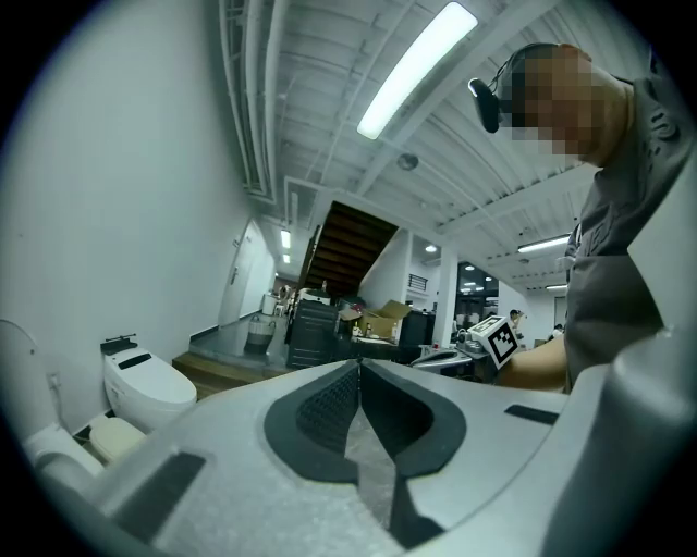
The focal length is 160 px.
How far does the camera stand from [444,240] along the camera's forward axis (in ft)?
9.024

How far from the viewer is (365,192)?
6.852ft

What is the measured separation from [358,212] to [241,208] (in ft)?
6.003

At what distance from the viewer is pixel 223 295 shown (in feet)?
7.345

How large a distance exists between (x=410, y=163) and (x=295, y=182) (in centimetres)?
138.4

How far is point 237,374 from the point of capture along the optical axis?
4.439ft

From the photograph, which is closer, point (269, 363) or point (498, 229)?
point (269, 363)

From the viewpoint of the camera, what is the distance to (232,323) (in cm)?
274.7

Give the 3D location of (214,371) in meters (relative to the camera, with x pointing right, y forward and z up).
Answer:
(-1.386, 1.225, -0.937)

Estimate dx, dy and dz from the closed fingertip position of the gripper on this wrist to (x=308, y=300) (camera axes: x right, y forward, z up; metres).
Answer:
(-0.531, 1.803, -0.217)

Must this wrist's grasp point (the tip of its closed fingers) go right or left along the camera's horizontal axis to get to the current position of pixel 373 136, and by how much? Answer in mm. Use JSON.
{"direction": "right", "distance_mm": 161}

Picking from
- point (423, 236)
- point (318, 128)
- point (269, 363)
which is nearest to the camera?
point (318, 128)

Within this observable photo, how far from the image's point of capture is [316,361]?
1.855 metres

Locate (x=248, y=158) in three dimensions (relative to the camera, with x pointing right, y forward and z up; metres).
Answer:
(-1.206, 1.474, 1.398)

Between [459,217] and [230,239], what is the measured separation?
3.556m

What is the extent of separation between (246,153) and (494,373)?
2.386 metres

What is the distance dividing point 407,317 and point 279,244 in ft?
11.277

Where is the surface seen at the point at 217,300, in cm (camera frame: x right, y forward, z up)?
(-201.2, 203.6, -33.8)

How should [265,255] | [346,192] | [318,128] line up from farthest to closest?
1. [265,255]
2. [346,192]
3. [318,128]

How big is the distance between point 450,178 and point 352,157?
1.228m

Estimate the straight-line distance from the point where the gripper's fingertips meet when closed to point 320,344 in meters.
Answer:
1.991

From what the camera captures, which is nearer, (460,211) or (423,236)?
(460,211)

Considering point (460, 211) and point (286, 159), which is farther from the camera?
point (460, 211)

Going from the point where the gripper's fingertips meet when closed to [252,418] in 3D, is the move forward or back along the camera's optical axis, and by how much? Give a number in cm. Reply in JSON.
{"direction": "back", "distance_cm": 6.3}

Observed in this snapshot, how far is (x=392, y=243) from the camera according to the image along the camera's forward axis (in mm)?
3047

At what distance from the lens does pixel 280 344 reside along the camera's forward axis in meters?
2.457

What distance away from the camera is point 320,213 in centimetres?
269.1
